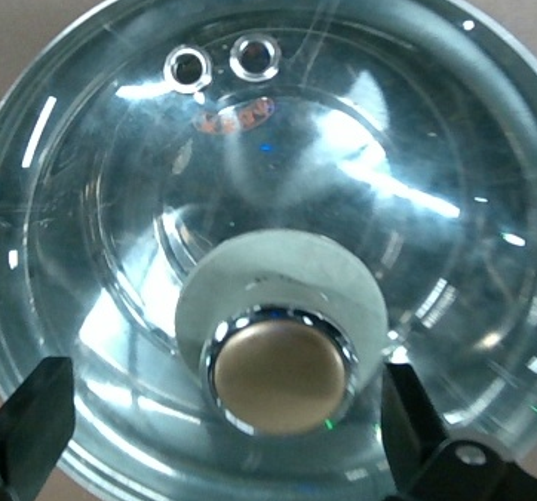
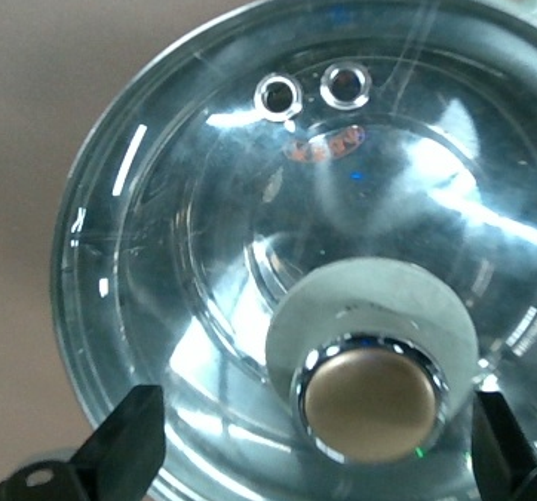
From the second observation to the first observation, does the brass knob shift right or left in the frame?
Left.
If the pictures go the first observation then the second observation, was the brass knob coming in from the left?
Yes.
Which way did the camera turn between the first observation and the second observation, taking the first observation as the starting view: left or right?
Left.
